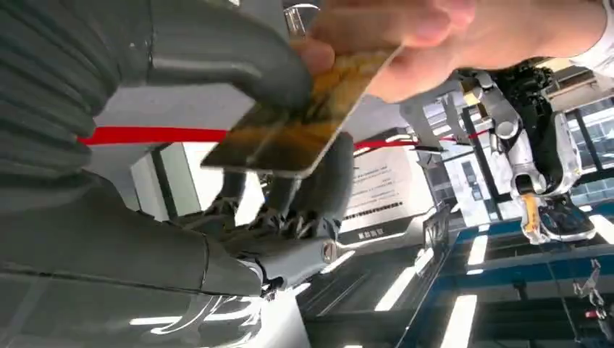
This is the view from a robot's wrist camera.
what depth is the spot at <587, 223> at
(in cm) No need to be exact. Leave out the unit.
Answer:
159
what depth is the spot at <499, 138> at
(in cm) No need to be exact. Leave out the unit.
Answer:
151
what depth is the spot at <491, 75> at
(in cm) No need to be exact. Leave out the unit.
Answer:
163
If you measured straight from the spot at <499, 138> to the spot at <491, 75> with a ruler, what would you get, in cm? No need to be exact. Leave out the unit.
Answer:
37
